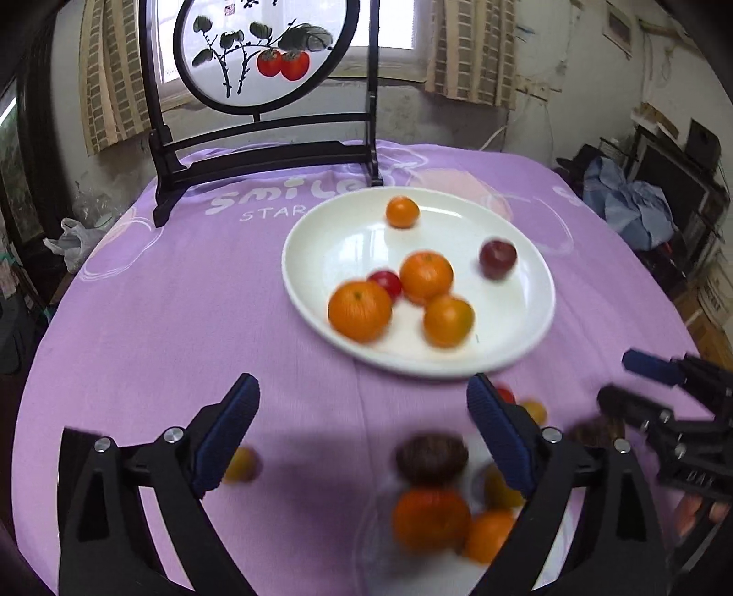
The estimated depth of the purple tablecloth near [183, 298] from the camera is 0.241 metres.
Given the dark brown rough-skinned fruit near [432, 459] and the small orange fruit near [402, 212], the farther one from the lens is the small orange fruit.
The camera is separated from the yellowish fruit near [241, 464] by 0.142 metres.
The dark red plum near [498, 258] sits 0.238 metres from the camera.
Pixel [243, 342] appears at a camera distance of 0.214 metres.
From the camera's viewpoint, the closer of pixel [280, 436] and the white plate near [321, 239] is pixel [280, 436].
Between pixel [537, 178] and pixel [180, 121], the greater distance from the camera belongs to pixel [180, 121].
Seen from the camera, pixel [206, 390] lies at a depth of 0.182 metres.
